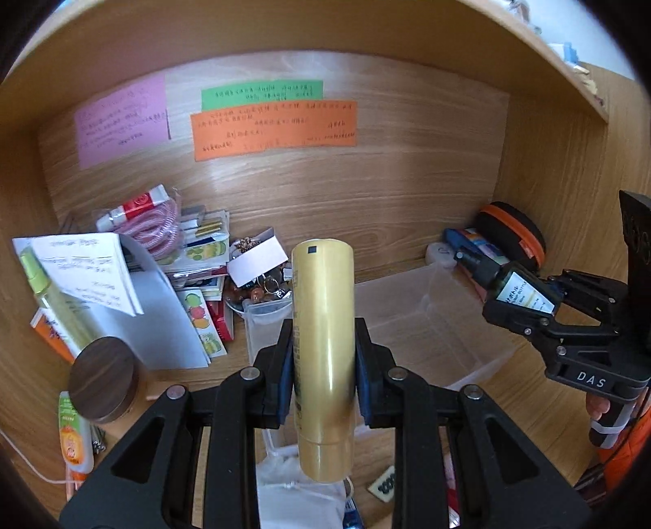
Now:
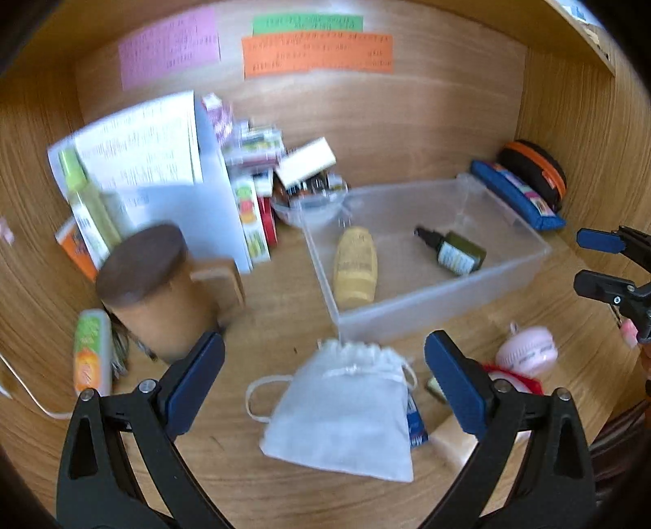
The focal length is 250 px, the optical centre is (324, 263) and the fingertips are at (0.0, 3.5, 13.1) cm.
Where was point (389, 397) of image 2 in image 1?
[322, 508]
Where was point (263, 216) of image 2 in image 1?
[215, 320]
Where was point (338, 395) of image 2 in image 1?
[276, 504]
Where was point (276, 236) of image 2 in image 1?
[231, 332]
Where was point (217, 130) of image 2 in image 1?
[163, 236]
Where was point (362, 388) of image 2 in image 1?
[298, 500]
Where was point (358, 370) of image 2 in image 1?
[295, 486]
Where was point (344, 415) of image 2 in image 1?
[281, 518]
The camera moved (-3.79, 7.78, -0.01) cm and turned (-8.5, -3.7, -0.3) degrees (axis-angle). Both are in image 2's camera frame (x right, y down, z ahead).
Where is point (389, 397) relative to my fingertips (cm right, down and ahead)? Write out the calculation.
Match in image 1: (322, 508)
Lens distortion: too large to triangulate
Depth by eye: about 15.2 cm
Right of the camera: about 4.5 cm
Down from the camera: about 9.3 cm
Offset = (right, down, depth) - fingertips = (4.5, 9.3, 15.2) - (0.0, 3.5, 13.1) = (4.5, 5.8, 2.1) cm
Between the fingers? no
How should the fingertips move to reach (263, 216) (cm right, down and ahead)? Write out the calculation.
Match in image 1: (215, 320)
Lens distortion: too large to triangulate
Depth by eye: about 28.0 cm
Right of the camera: about -7.1 cm
Down from the camera: about -5.5 cm
Offset = (right, down, depth) - fingertips = (-7.1, -5.5, 28.0) - (0.0, 3.5, 13.1) = (-7.1, -9.0, 14.9) cm
Between the fingers? no
